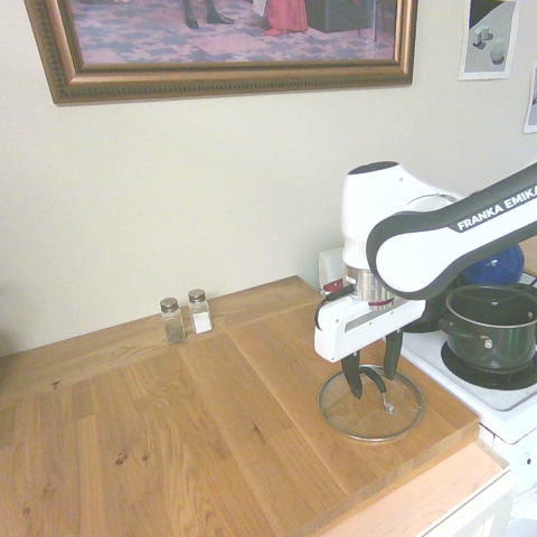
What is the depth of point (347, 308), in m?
0.597
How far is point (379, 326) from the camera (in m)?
0.650
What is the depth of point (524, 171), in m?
0.412
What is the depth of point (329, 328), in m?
0.588
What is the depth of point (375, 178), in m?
0.546
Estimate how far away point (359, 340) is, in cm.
63.0
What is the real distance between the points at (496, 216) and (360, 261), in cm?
20.7
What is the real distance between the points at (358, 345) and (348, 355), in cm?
2.1
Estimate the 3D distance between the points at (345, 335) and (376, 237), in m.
0.177
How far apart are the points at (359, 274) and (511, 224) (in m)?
0.224
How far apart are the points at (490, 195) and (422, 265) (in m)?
0.094
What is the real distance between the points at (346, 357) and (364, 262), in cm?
14.6
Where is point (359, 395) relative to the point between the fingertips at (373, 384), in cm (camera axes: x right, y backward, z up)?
-2.3, 3.3, -0.8
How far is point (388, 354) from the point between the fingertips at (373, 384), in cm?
5.4
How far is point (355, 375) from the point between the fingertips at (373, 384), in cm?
6.8
